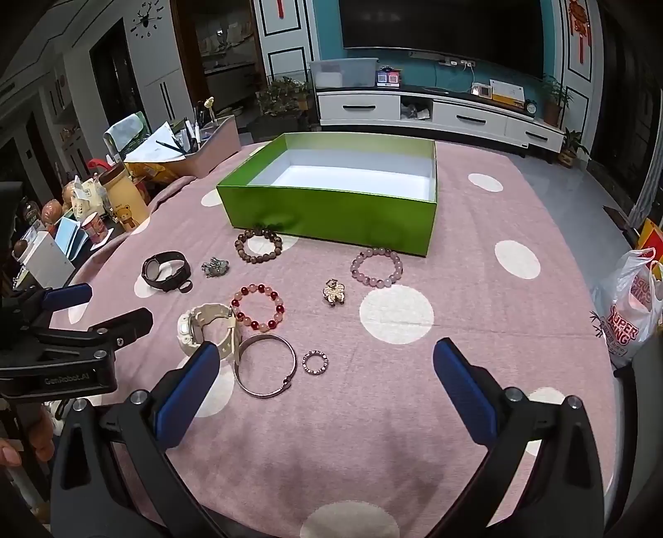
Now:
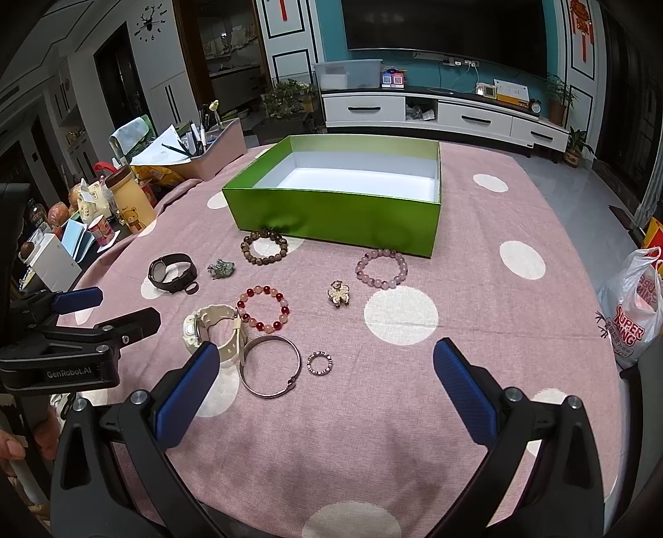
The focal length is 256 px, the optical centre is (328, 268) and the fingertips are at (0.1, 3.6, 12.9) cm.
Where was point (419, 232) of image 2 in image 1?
[414, 231]
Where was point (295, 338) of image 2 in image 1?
[290, 337]
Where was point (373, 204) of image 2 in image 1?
[368, 202]
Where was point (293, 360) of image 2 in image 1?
[287, 359]
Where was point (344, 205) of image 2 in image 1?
[338, 203]
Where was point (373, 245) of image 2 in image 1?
[367, 243]
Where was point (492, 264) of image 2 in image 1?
[486, 263]
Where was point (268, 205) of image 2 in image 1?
[262, 203]
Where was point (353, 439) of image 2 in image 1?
[348, 439]
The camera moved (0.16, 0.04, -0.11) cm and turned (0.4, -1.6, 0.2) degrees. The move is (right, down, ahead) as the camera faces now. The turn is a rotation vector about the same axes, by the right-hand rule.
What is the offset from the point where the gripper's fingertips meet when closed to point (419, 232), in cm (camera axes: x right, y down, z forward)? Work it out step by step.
In image 1: (414, 231)
Lens distortion: small
Without the rotation = (414, 231) rotated by (-0.4, 1.6, -0.2) degrees = (422, 232)
Disparity in x = 422 − 419 = 3 px, too small to triangulate
Depth ≈ 25.8 cm
Right of the camera ≈ 9.7 cm
Down from the camera ≈ -3.9 cm
Offset = (right, down, depth) − fingertips = (9.7, -3.9, 25.8) − (0.1, 3.6, 12.9) = (9.6, -7.5, 12.9) cm
Between the fingers? no
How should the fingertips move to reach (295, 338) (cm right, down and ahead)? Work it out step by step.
In image 1: (290, 337)
Lens distortion: small
Without the rotation = (290, 337) rotated by (-0.4, 1.6, -0.2) degrees = (297, 339)
Disparity in x = 297 − 295 = 2 px, too small to triangulate
Depth ≈ 23.4 cm
Right of the camera ≈ -3.1 cm
Down from the camera ≈ 6.6 cm
Offset = (right, down, depth) − fingertips = (-3.1, 6.6, 23.4) − (0.1, 3.6, 12.9) = (-3.2, 3.0, 10.5) cm
Between the fingers? no
